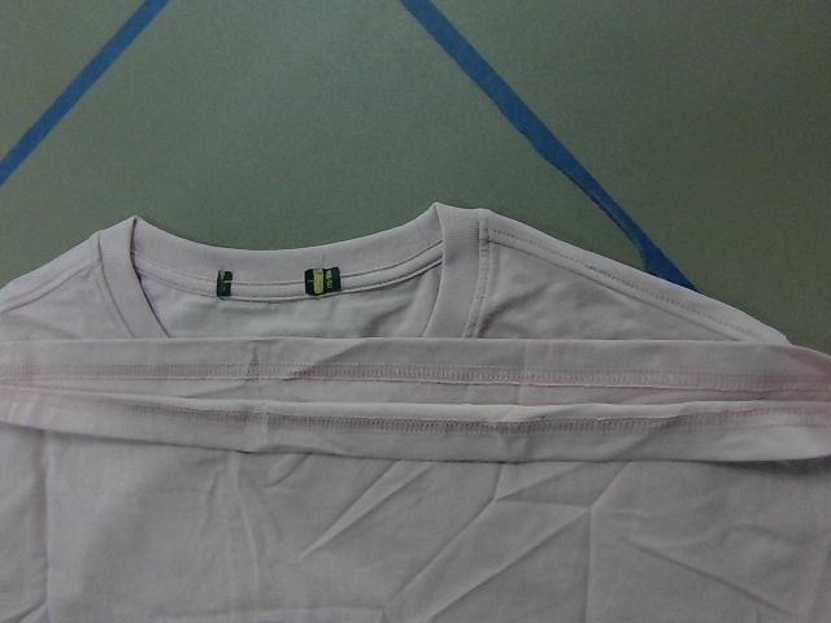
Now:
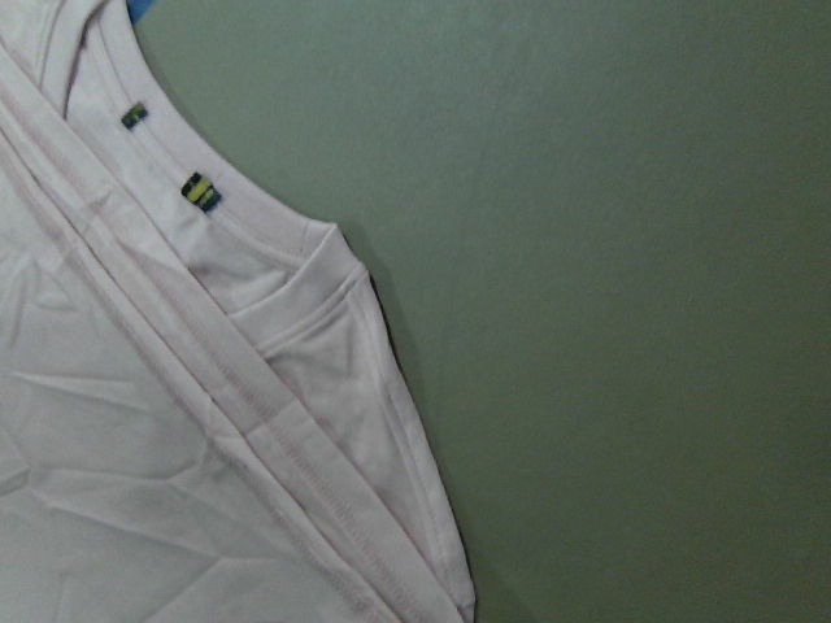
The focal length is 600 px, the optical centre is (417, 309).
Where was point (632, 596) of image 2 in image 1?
out of view
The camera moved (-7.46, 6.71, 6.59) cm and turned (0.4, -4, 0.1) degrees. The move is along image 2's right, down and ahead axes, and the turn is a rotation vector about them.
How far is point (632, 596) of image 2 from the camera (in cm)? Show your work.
In image 1: out of view, so can't triangulate
Estimated depth ≈ 21.2 cm
